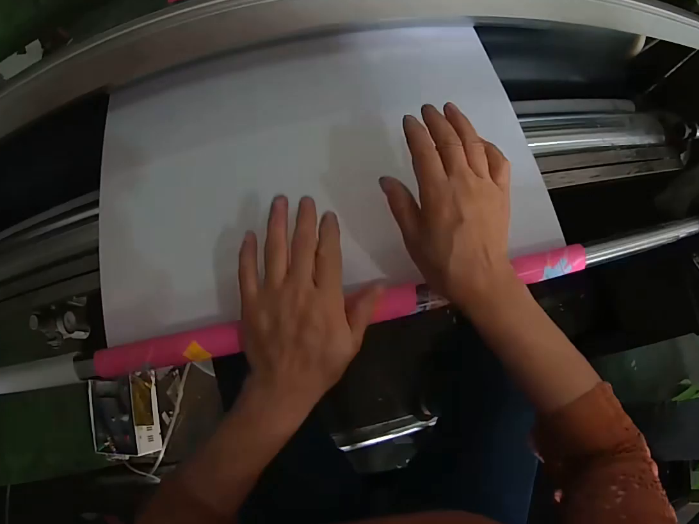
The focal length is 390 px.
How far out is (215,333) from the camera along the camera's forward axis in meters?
0.321

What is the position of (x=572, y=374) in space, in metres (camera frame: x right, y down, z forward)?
(0.175, 0.089, 0.265)

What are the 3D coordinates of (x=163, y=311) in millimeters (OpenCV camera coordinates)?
(-170, 43, 326)

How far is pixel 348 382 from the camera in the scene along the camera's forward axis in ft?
2.919

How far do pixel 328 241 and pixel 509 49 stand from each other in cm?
43.8

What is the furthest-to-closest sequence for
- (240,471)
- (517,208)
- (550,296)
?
(550,296)
(517,208)
(240,471)

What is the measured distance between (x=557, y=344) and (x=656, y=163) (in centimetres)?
34.3

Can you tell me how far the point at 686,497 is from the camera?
647 millimetres

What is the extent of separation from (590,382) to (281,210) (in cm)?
28.8

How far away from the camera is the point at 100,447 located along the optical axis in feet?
2.403

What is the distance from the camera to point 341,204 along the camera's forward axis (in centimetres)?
35.9

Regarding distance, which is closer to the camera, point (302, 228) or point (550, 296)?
point (302, 228)

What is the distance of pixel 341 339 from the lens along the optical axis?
286 millimetres

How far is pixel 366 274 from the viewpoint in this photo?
34.1cm

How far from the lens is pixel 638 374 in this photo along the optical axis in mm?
1073

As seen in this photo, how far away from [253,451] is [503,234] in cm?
26.2

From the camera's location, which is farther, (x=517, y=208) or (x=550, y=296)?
(x=550, y=296)

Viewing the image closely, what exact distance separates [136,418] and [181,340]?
0.657m

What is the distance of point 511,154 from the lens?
1.250 ft

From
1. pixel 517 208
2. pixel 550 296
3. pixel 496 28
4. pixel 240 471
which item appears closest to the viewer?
pixel 240 471

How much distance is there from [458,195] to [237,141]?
227 millimetres

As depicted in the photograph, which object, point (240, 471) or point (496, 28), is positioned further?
point (496, 28)

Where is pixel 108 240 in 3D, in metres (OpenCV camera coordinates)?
(-0.247, -0.022, 0.347)
